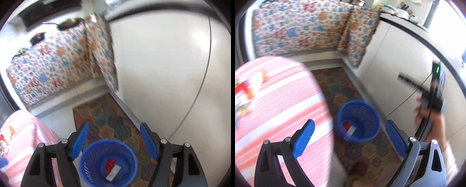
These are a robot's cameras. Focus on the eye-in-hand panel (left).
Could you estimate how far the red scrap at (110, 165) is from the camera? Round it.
About 16 in.
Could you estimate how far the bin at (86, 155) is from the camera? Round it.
About 12 in.
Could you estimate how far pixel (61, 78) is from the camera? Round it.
About 27 in.
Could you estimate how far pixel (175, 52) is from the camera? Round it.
About 7 in.
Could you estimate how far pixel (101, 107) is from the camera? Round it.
About 33 in.
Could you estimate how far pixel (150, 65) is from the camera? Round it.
About 12 in.
